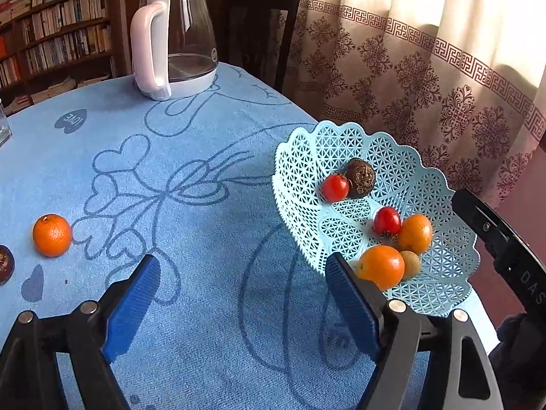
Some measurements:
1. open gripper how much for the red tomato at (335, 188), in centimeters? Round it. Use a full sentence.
The physical width of the red tomato at (335, 188) comes out to 3 centimeters.
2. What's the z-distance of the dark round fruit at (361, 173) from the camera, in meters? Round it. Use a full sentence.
Along the camera's viewing axis, the dark round fruit at (361, 173) is 0.23 meters out.
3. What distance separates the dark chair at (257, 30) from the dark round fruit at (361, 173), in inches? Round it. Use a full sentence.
The dark chair at (257, 30) and the dark round fruit at (361, 173) sit about 44 inches from each other.
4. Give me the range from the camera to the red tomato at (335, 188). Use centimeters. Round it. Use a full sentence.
The camera sees the red tomato at (335, 188) at a depth of 23 centimeters.
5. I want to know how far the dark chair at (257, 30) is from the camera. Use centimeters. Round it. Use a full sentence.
The depth of the dark chair at (257, 30) is 104 centimeters.
